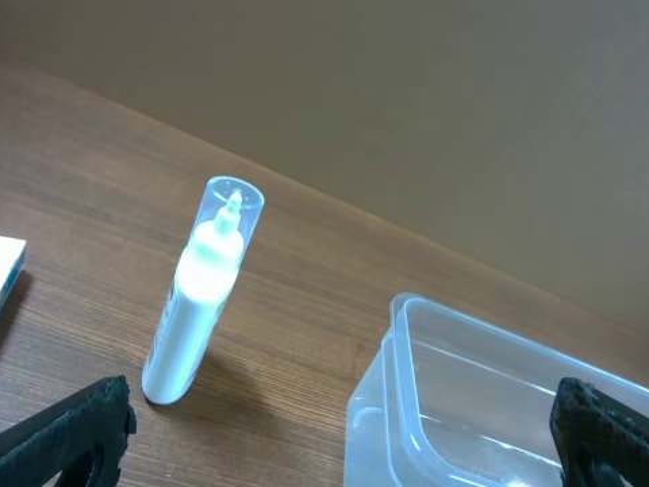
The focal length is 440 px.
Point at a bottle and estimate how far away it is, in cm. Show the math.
Pixel: (203, 292)
Endpoints: (174, 283), (226, 302)
Size in pixels = √((226 − 174)² + (302 − 283)²) = 55 px
Actual size ≈ 2.7 cm
Distance from the camera = focal length × actual size ÷ size in pixels = 440 × 2.7 ÷ 55 = 21.6 cm
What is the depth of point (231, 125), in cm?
57.0
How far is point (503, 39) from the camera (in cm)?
50.2
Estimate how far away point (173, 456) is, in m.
0.237
